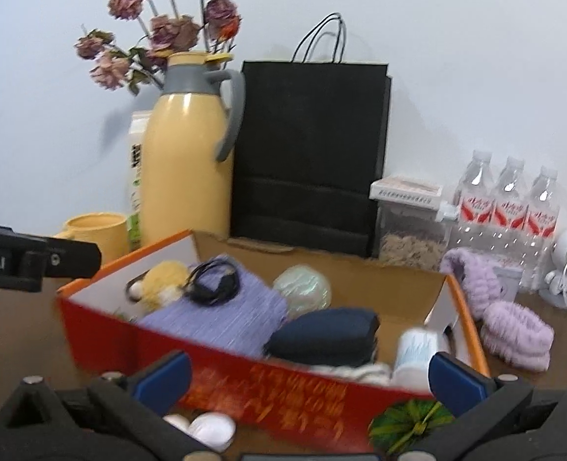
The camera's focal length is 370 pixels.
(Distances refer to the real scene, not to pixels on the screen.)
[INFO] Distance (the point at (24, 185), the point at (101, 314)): 1134 mm
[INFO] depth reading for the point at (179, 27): 495 mm
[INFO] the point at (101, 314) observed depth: 239 mm
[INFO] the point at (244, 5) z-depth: 651 mm
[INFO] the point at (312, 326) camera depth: 242 mm
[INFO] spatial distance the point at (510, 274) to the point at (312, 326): 381 mm
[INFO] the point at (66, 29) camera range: 842 mm
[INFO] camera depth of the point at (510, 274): 460 mm
